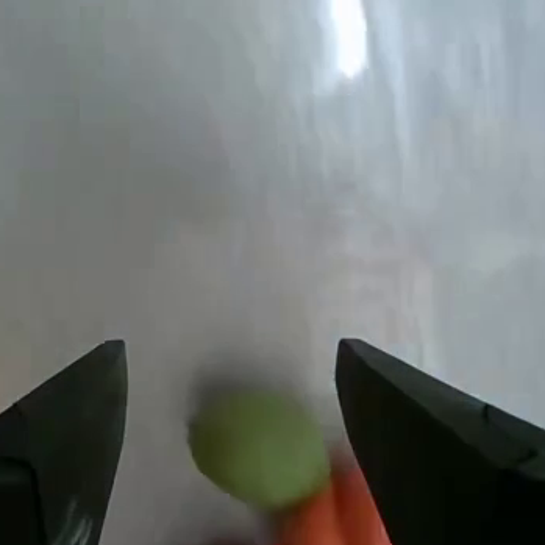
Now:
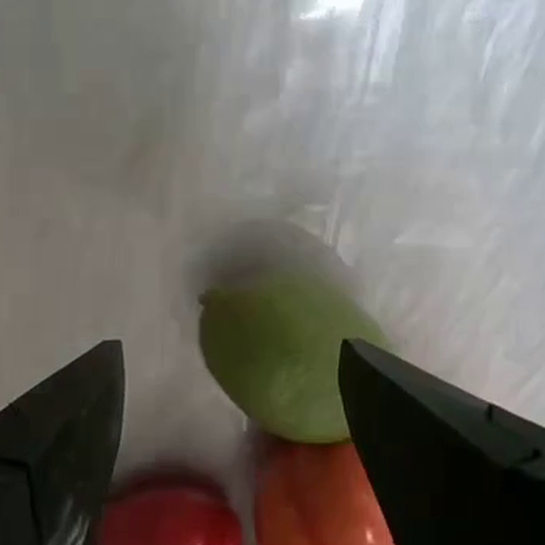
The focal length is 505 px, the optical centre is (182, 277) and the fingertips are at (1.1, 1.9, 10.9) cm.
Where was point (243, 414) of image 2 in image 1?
[242, 502]
